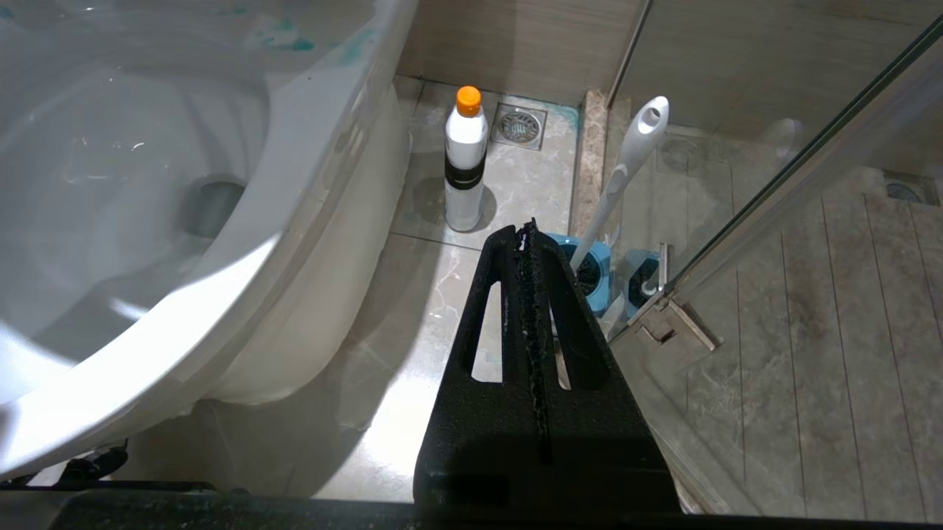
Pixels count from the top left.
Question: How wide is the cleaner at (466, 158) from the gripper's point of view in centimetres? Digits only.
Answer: 5.7

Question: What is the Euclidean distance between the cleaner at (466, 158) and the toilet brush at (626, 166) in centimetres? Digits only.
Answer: 28.0

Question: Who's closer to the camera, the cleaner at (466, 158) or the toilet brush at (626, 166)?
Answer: toilet brush

